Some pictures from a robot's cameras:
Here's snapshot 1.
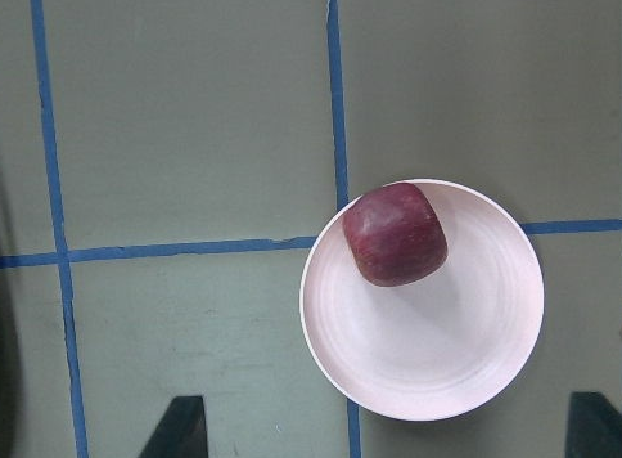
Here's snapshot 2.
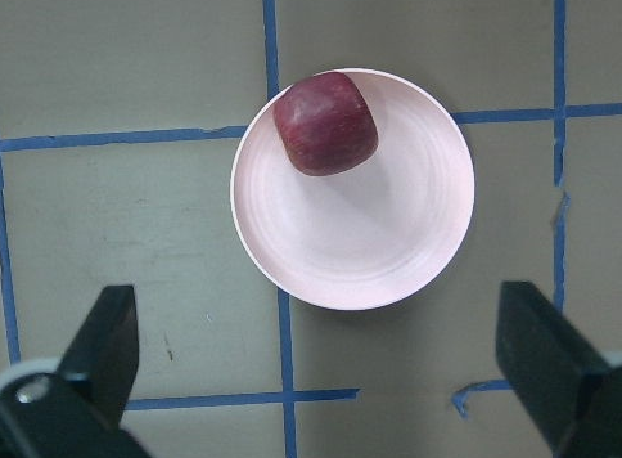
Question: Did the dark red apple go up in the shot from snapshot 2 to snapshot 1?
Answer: no

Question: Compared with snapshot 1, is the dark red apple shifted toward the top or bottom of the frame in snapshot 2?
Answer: top

